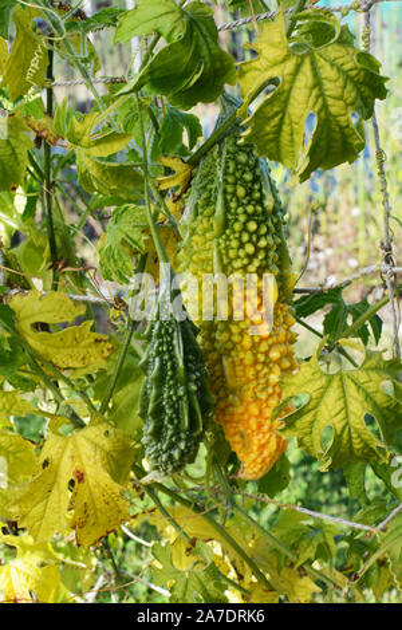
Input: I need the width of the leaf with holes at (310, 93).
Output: I'd say 90 mm.
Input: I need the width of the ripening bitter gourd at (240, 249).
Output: I'd say 62 mm.
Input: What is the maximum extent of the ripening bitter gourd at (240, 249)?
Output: Approximately 202 mm.
